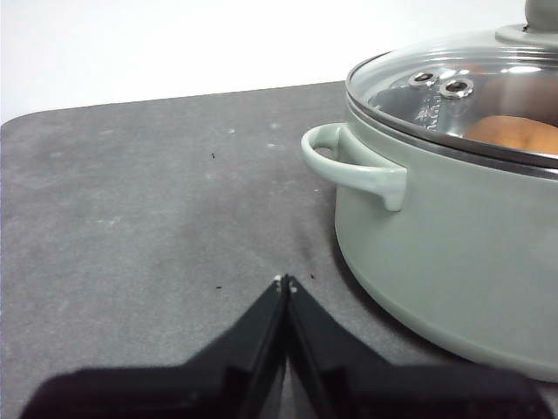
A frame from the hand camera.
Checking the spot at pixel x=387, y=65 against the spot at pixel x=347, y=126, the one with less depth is the spot at pixel x=347, y=126.
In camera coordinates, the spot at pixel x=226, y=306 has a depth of 28.3 cm.
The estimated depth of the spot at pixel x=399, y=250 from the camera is 21.6 cm.
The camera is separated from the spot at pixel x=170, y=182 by 44.4 cm.
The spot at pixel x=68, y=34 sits 64.3 cm from the camera.
